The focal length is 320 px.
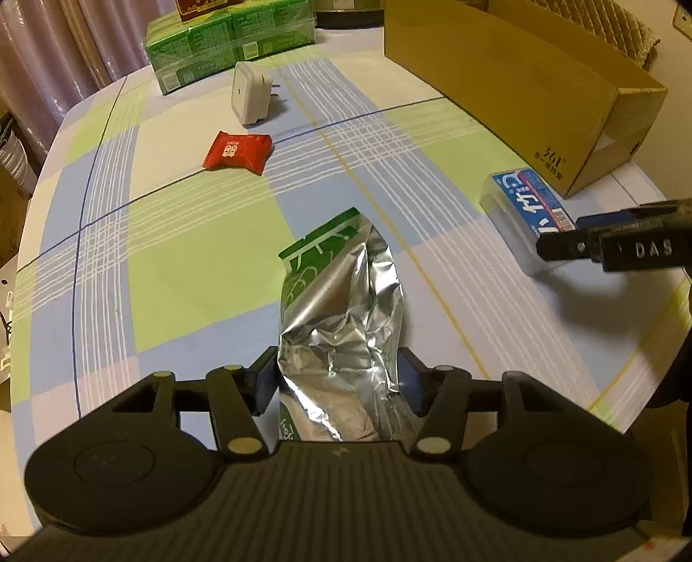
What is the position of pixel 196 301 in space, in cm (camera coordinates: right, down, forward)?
(-10.6, 1.8, 22.1)

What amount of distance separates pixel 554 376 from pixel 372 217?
180 mm

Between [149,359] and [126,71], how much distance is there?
144.4 centimetres

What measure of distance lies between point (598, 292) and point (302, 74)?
0.429 meters

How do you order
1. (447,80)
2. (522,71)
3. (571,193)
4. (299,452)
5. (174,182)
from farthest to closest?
(447,80) → (174,182) → (571,193) → (522,71) → (299,452)

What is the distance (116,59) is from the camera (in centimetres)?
88.4

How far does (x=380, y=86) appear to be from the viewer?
35.3cm

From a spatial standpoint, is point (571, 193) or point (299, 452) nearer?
point (299, 452)

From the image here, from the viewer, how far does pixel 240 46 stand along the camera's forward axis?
0.381 meters

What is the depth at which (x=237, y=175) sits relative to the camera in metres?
0.283

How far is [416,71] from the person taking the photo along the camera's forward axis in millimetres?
358

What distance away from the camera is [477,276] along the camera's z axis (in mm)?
219

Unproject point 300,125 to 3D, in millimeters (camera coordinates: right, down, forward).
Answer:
(-42, -161, 316)

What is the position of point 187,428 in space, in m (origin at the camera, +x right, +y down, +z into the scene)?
(-0.096, 0.096, 0.173)

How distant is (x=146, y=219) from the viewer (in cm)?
26.5

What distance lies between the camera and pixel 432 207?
0.252 meters

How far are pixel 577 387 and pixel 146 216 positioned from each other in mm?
389

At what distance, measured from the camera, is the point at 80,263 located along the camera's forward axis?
0.246 metres

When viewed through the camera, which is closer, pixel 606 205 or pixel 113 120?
pixel 606 205

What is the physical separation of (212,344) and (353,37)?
0.525 meters

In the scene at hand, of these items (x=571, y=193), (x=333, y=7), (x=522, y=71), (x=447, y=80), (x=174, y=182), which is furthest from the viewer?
(x=333, y=7)

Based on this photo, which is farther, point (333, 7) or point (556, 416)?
point (333, 7)
